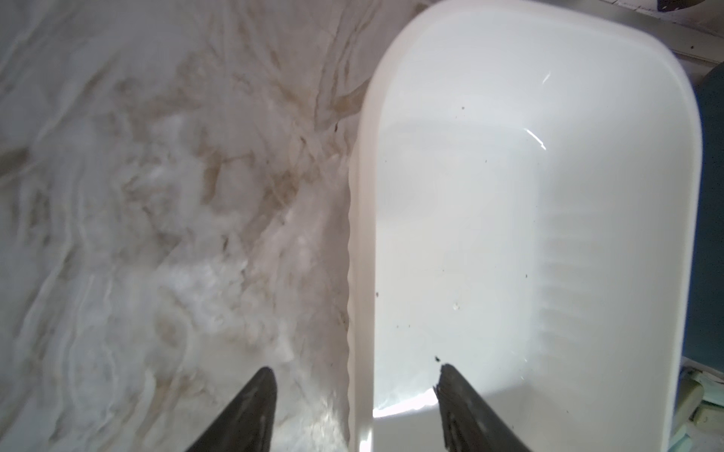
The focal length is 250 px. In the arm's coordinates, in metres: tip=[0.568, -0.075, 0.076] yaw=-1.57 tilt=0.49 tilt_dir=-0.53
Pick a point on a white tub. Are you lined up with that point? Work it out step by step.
White tub: at (524, 171)
Going straight down, the gripper lands at: (334, 323)
Error right in the image ~ 0.128 m
Error up in the image ~ 0.085 m
Image right, in the arm's axes = (cos(yaw), sin(yaw)) = (cos(-1.57), sin(-1.57)) = (0.001, -1.000)
Image up, in the arm's axes = (-sin(yaw), cos(yaw)) = (1.000, 0.001)
Move = error right * image right + error up * image up = 0.128 * (0.001, -1.000) + 0.085 * (1.000, 0.001) = (0.085, -0.128) m
Target = tip + move = (0.568, -0.075) + (0.085, -0.128) = (0.653, -0.203) m
Length of the move = sqrt(0.085**2 + (-0.128)**2) = 0.154 m
Lined up (within 0.02 m)? 0.154 >= 0.02, so no
